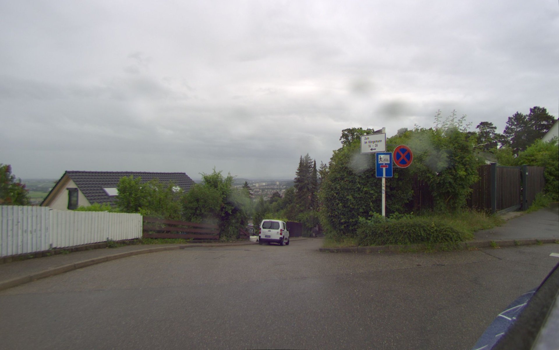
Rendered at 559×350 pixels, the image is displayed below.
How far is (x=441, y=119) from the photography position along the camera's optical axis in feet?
25.0

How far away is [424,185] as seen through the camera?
355 inches

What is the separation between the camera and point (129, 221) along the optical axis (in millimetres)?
10176

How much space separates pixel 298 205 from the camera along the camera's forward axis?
6589cm

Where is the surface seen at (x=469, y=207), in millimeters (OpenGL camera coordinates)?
(5448, -975, -8141)

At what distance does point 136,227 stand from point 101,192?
37.3 feet

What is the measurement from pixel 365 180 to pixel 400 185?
0.99 m

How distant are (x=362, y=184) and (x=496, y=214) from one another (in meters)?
3.78

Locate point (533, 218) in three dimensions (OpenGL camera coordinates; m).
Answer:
(7.83, -1.38, -8.79)

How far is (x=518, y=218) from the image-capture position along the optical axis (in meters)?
8.80

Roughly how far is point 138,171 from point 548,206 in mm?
26086

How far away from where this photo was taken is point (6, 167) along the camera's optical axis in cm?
659

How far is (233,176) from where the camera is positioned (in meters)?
19.6

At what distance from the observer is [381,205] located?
7946 millimetres

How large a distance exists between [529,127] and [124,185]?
311ft

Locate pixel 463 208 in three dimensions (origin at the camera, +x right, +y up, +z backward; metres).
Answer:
(4.95, -0.94, -7.64)

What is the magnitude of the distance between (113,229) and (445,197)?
9.86 meters

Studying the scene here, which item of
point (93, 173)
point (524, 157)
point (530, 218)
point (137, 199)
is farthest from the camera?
point (93, 173)

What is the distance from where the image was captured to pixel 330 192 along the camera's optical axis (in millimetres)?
8536

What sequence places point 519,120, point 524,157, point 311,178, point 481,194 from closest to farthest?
point 481,194 → point 524,157 → point 311,178 → point 519,120

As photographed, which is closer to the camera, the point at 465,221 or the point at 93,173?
the point at 465,221

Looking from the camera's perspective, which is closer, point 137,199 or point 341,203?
point 341,203

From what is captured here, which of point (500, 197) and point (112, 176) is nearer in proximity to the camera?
point (500, 197)
